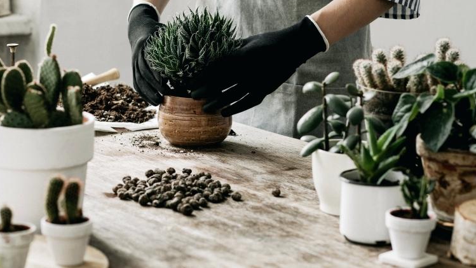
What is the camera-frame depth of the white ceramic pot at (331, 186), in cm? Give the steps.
Opposite edges: (334, 152), (334, 216)
Actual size parallel to the image plane ≈ 9.1 cm
Size in pixels = 216 − 152 = 64 px
Focal length ≈ 1440 px
Depth = focal length × actual size ÷ size in pixels = 1440 × 9.1 ÷ 64 = 204.8 cm
